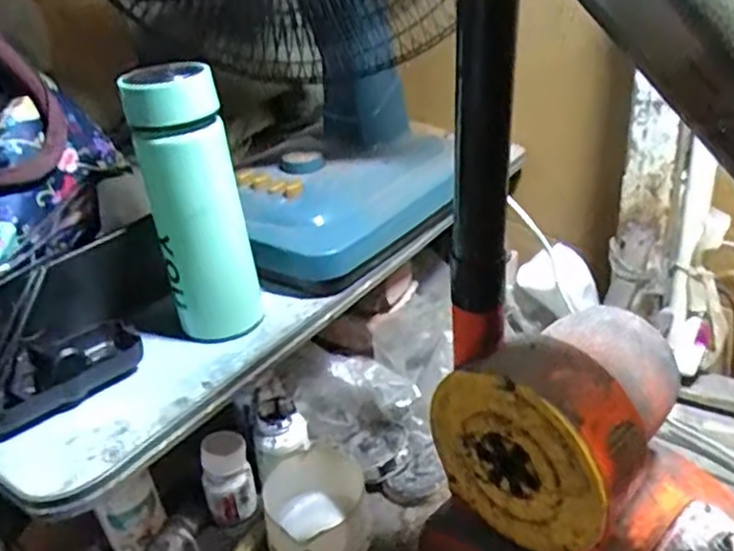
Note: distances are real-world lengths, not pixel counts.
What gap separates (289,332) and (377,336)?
0.156 meters

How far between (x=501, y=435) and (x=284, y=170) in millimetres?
356

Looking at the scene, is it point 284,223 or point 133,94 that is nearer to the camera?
point 133,94

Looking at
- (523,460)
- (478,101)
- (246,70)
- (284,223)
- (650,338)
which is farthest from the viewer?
(246,70)

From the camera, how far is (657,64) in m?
0.291

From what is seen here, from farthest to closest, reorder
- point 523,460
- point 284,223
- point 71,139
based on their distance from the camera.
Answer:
point 284,223, point 71,139, point 523,460

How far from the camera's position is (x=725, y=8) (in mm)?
268

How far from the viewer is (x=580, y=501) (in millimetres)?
391

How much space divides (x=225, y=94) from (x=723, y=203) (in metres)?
0.545

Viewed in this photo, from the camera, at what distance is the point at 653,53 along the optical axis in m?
0.288

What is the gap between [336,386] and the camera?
637 mm

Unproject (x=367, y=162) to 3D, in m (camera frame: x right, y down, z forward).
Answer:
(0.001, -0.111, 0.667)

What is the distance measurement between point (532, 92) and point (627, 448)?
531 mm

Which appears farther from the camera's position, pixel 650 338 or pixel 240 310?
pixel 240 310

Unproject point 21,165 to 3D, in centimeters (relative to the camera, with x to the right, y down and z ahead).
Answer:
(-23.8, -7.6, 47.2)

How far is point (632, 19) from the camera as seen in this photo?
0.287 m

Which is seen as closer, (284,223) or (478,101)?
(478,101)

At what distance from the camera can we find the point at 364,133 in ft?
2.269

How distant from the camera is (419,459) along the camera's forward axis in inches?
25.28

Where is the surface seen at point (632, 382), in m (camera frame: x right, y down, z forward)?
(0.173, 0.070, 0.436)

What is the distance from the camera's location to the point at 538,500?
1.384 ft

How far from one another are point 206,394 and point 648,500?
12.95 inches

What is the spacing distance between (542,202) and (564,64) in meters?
0.200
